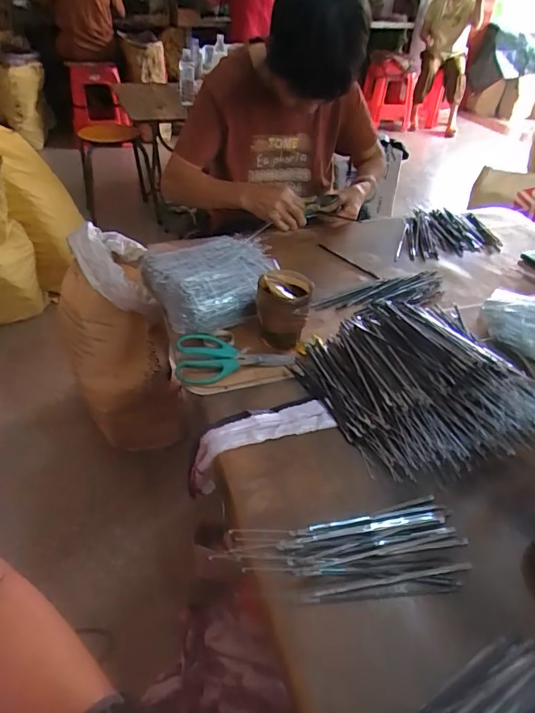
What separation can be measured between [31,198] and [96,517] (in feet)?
3.743

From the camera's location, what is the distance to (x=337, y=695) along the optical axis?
398 millimetres

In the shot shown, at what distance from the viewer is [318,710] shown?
390mm

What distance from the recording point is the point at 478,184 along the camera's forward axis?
159.1 centimetres

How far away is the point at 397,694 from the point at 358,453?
0.841ft

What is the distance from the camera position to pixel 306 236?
1.089m

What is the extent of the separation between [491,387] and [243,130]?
0.835 meters

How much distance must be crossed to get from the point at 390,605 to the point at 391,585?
0.020m

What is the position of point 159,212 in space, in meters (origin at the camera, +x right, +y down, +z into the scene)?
(-0.587, -0.780, 2.452)

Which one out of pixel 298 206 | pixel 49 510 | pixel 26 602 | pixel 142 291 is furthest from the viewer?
pixel 49 510

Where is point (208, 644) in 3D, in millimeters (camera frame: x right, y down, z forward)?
(-116, 566, 889)

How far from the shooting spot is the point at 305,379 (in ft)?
2.240

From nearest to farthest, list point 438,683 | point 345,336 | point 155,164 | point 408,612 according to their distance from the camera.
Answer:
point 438,683, point 408,612, point 345,336, point 155,164

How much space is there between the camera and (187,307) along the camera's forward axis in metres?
0.721

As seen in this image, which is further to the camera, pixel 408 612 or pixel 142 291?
pixel 142 291

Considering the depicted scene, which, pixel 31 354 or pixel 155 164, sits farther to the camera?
pixel 155 164

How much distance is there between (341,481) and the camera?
559 mm

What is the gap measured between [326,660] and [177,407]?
0.945 m

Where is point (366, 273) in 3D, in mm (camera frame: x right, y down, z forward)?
(212, -179, 973)

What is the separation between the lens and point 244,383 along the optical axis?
694mm

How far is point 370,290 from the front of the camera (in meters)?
0.908

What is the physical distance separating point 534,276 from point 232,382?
74.9 cm
